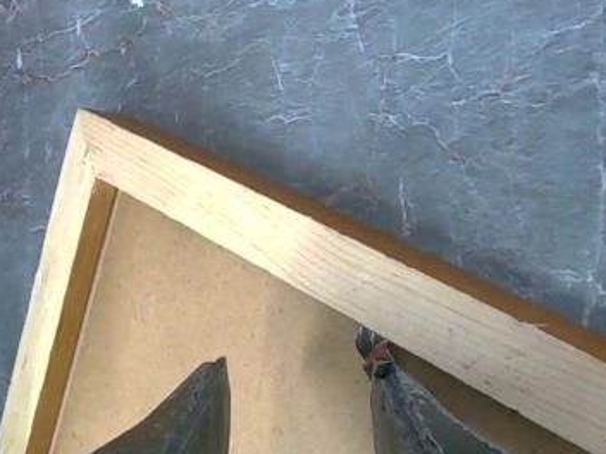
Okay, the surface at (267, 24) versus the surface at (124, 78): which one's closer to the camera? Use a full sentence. For the surface at (267, 24) versus the surface at (124, 78), closer to the camera is the surface at (267, 24).
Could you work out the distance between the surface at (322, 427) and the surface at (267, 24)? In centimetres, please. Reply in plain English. Straight-line distance, the surface at (322, 427) to the surface at (267, 24): 9.9 centimetres.
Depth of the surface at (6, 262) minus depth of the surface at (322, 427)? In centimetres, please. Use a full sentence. Relative to the surface at (322, 427), the surface at (6, 262) is further back by 9.3 centimetres.
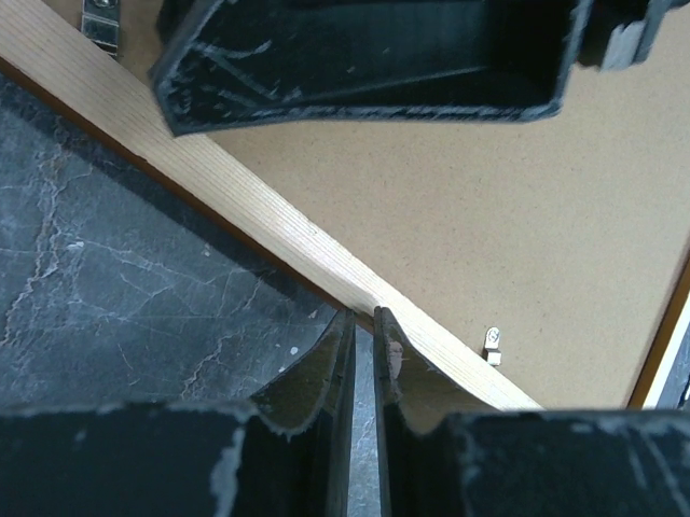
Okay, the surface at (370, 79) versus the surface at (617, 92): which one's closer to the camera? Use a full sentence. For the surface at (370, 79) versus the surface at (617, 92), closer to the camera is the surface at (370, 79).
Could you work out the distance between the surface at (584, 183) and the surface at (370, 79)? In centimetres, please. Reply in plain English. Straight-line distance, the surface at (584, 183) to the surface at (370, 79): 16.6 centimetres.
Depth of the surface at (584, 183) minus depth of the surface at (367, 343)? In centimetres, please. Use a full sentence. Relative to the surface at (367, 343), the surface at (584, 183) is further back by 4.4 centimetres.
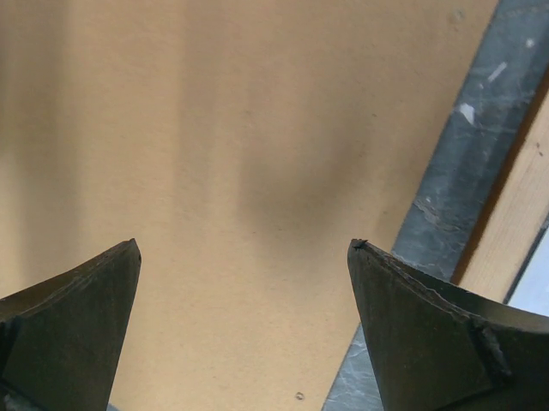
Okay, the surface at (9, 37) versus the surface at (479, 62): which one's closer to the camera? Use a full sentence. For the surface at (9, 37) versus the surface at (479, 62), closer to the camera is the surface at (479, 62).
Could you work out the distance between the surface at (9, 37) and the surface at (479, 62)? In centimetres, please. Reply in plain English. Straight-line distance, the surface at (9, 37) to the surface at (479, 62): 29.0 centimetres.
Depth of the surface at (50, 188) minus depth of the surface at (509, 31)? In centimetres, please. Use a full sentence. Relative to the surface at (509, 31), the surface at (50, 188) is further back by 11.3 centimetres.
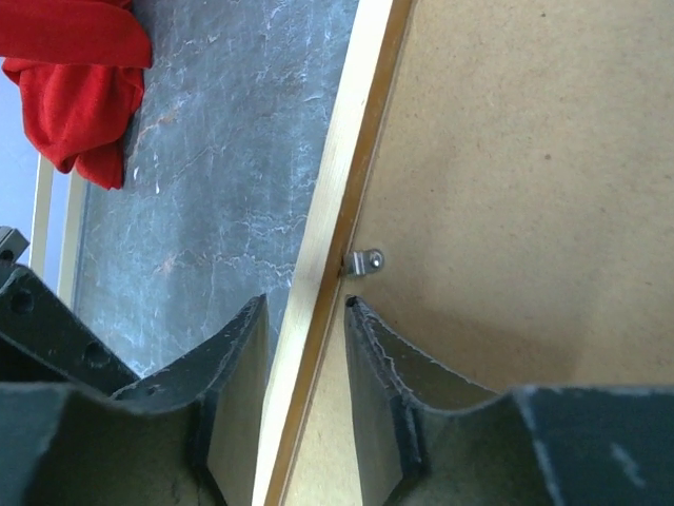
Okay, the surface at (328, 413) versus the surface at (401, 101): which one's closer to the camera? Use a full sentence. For the surface at (328, 413) versus the surface at (401, 101), closer to the camera is the surface at (401, 101).
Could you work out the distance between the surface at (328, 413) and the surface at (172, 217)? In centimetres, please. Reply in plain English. Straight-line distance, the surface at (328, 413) to the surface at (172, 217): 18.2 centimetres.
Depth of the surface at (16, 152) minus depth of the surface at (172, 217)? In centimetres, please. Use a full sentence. Relative to the surface at (172, 217), the surface at (16, 152) is further back by 18.3 centimetres.
